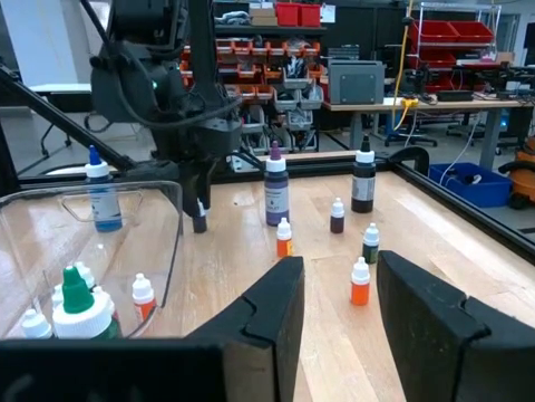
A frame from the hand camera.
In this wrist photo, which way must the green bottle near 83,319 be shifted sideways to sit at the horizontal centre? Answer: Right
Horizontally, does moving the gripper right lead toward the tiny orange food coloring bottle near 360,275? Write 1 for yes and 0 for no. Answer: 1
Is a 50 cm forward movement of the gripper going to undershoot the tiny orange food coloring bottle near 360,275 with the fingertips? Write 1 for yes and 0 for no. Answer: 0
